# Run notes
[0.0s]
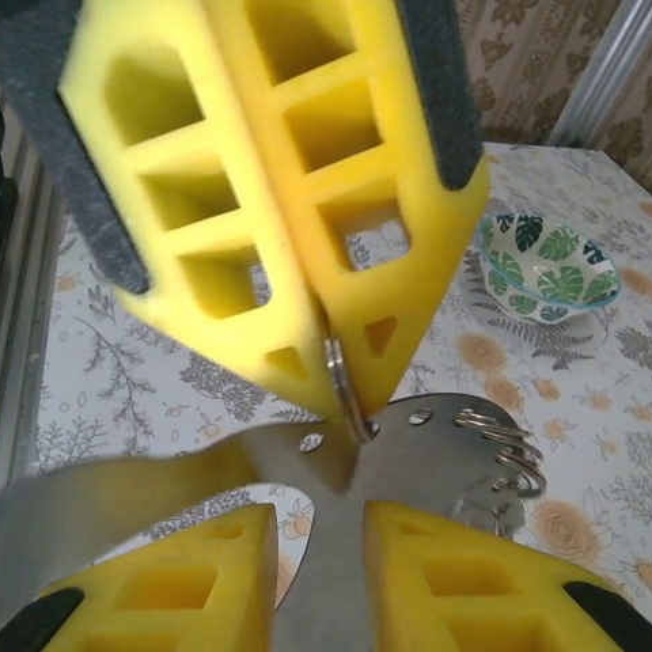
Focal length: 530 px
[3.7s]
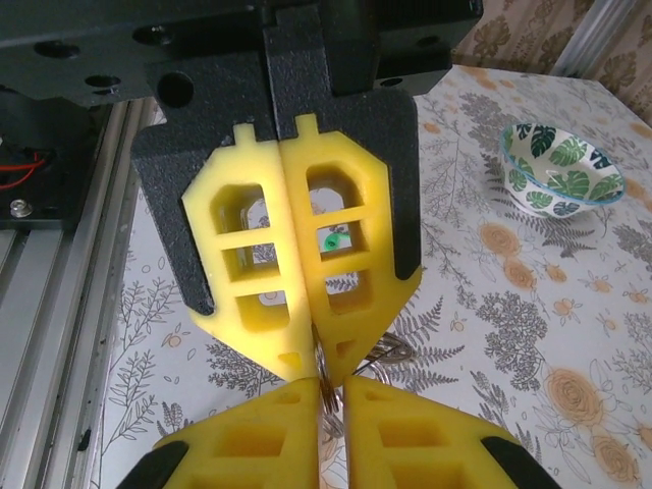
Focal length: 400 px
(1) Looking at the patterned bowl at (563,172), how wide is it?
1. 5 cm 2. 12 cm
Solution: 2
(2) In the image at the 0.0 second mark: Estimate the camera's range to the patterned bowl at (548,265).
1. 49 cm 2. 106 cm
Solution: 1
